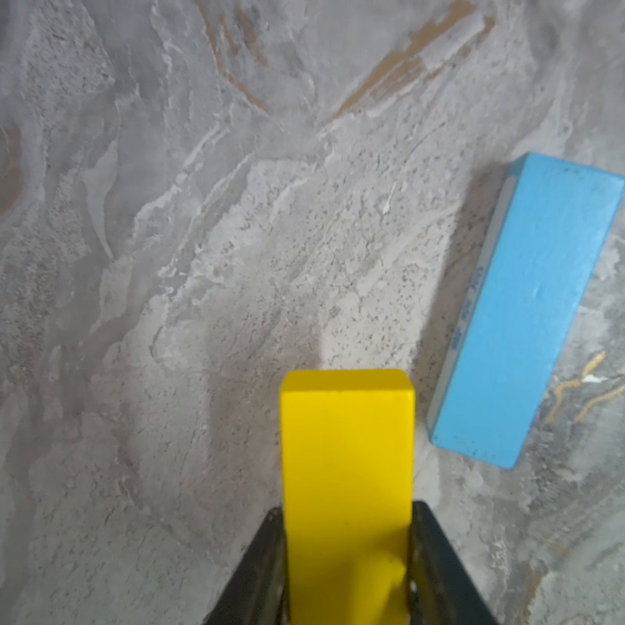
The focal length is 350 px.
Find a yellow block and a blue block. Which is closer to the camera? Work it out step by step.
Yellow block: at (347, 413), depth ≈ 7.4 cm
Blue block: at (559, 200), depth ≈ 9.7 cm
Compare the depths: 7.4 < 9.7
Answer: yellow block
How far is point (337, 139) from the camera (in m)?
0.113
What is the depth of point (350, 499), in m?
0.077
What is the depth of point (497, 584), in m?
0.137
